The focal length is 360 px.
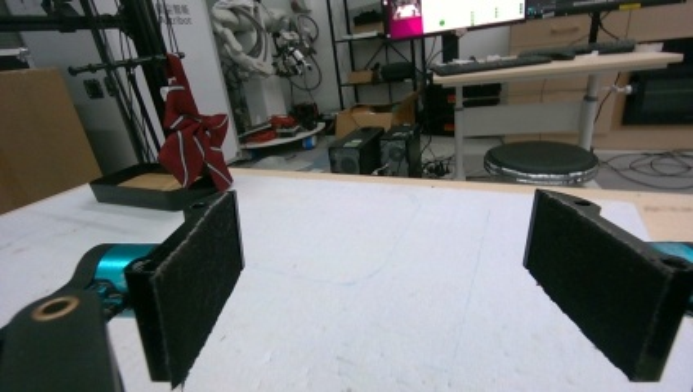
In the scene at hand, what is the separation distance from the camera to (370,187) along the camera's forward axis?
45.4 cm

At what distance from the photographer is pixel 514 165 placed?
103.7cm

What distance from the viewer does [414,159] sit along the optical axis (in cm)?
191.9

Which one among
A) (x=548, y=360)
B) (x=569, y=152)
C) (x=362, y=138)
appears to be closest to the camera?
(x=548, y=360)

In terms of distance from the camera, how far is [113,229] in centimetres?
44.0

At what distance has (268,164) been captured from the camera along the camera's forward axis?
284.7 cm

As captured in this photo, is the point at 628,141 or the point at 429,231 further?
the point at 628,141

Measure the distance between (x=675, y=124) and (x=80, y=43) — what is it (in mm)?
3372

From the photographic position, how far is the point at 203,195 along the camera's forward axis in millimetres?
485

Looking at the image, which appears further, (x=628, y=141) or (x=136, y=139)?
(x=628, y=141)

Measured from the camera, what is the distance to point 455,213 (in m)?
0.363

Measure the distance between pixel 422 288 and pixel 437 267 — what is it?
29mm

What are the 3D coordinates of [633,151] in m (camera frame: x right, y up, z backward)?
(1.774, 0.274, -2.177)

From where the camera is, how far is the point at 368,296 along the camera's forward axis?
0.264 meters

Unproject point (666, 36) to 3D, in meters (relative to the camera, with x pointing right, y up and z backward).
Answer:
(1.731, 0.860, -1.915)

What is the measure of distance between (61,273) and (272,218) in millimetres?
216

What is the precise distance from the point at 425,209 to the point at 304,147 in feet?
9.544

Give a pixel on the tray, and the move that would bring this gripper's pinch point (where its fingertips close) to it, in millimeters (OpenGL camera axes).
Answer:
(134,191), offset (-299, 11, -373)
